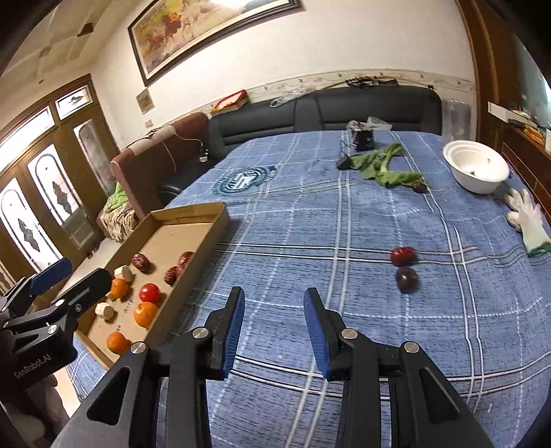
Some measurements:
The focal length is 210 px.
The surface at <107, 160> lies at roughly 7.9 feet from the camera.
Of the surface at <238, 108> and the surface at <302, 275>, the shallower in depth is the surface at <302, 275>.
Depth-wise, of the surface at <124, 216> and the surface at <376, 91>, the nearer is the surface at <376, 91>.
A string stretched from the surface at <219, 95> to the surface at <376, 91> would measure 4.3 feet.
Along the camera's viewing axis, the surface at <383, 238> is 0.8 feet out.
The depth of the surface at <219, 95> is 5.0 feet.
